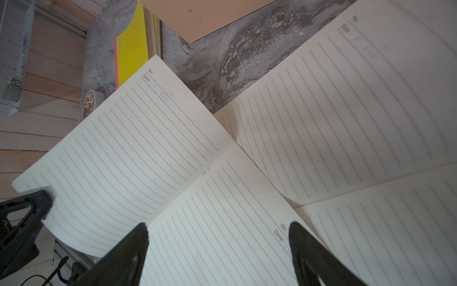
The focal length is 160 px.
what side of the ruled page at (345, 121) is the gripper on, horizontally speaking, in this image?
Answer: left
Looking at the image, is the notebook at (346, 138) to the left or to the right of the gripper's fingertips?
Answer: right
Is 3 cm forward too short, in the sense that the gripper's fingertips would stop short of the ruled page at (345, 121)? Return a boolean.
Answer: True
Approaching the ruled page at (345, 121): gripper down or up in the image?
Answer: up
